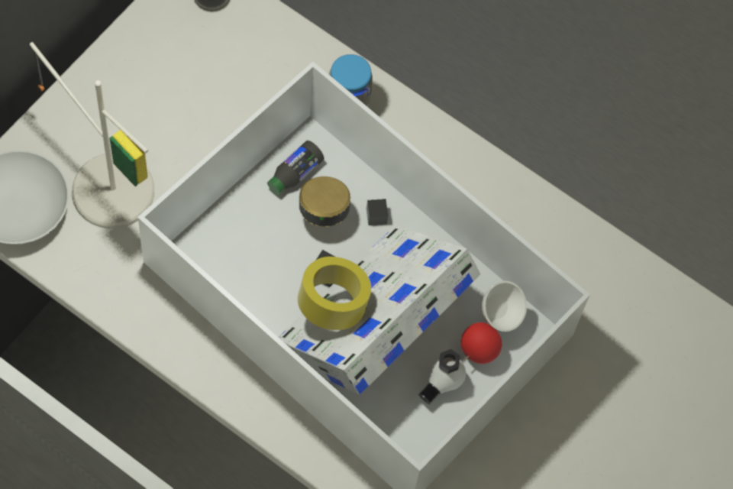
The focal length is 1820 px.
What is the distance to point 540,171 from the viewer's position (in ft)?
13.334

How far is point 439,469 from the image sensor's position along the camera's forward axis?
2861 millimetres

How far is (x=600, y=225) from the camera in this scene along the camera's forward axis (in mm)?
3099

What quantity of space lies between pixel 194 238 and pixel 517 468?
658mm

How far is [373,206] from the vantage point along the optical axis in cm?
305.0

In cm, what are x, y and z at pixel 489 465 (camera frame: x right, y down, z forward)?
(19.7, 35.3, 290.6)

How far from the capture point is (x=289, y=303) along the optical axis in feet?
9.847

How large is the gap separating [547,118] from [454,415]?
1339 mm

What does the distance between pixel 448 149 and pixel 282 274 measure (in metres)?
0.373

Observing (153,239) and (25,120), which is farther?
(25,120)

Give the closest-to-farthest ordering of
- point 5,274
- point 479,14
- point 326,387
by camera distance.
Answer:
point 326,387 → point 5,274 → point 479,14

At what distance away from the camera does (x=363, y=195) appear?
3.093m

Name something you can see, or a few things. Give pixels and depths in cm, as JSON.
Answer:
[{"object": "block", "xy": [377, 212], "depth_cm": 304.6}, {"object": "bottle", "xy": [295, 167], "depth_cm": 305.9}]

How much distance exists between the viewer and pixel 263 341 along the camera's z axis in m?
2.837

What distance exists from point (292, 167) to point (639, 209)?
48.13 inches

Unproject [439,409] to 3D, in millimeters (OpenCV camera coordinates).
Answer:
(118, 265, 2939)

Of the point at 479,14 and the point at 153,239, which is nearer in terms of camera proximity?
the point at 153,239

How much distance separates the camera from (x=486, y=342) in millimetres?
2922
